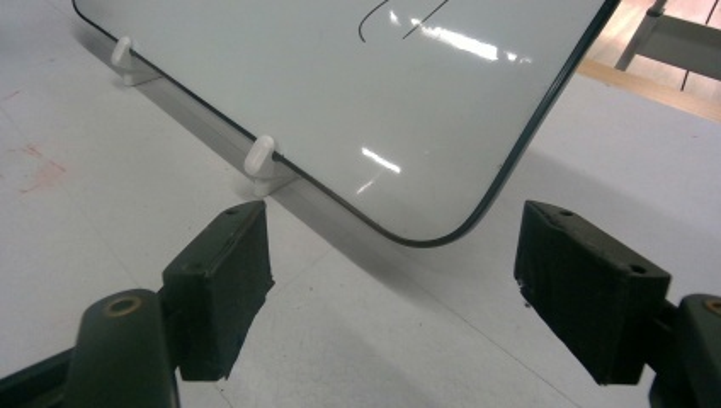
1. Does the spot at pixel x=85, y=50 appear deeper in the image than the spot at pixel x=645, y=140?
yes
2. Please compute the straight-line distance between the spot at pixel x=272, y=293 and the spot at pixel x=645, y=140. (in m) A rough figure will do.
0.29
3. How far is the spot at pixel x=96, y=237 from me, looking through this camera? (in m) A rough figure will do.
0.19
